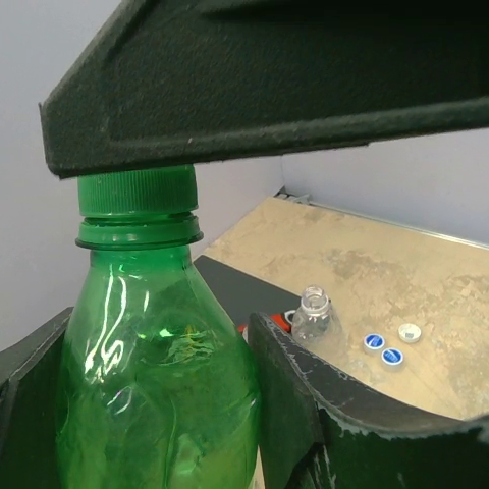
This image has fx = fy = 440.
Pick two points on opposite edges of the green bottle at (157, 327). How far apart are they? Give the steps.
True span ≈ 4.2 cm
Edge pixels: (67, 327), (233, 327)
Span in pixels = 233 - 67 = 166 px
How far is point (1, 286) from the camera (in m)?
0.69
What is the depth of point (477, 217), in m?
0.81
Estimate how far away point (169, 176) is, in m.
0.10
